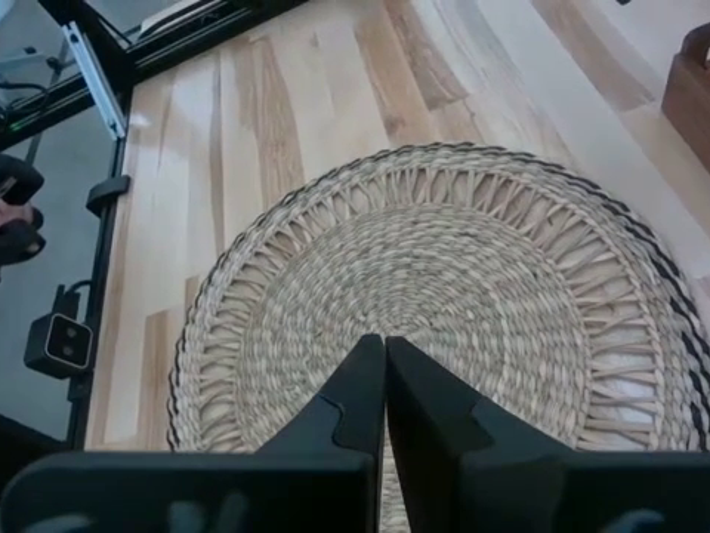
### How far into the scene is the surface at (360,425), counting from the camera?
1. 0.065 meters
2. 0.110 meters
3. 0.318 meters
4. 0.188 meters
1

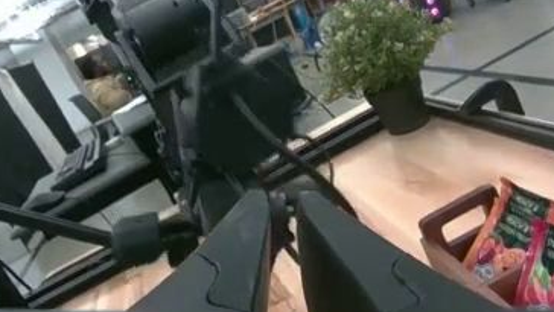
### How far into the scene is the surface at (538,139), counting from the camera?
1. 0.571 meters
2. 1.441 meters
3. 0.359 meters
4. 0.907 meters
1

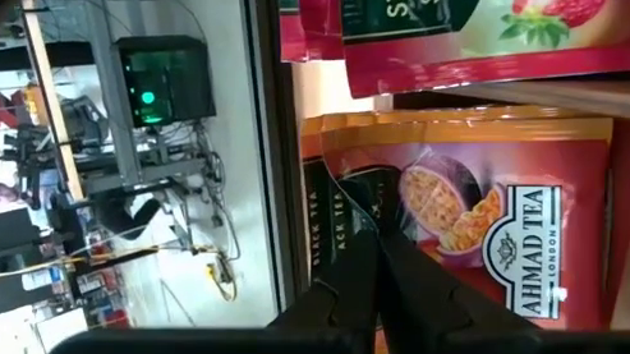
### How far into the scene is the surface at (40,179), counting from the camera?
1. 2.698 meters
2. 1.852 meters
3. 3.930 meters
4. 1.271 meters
1

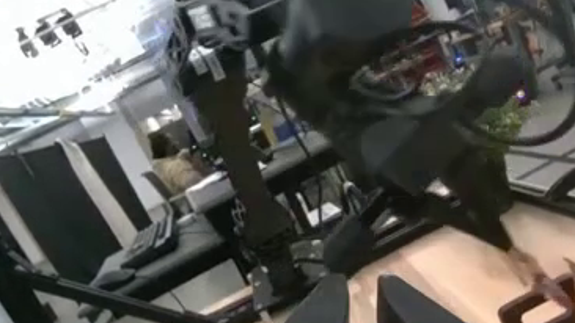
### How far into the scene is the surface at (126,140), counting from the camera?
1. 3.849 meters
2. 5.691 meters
1

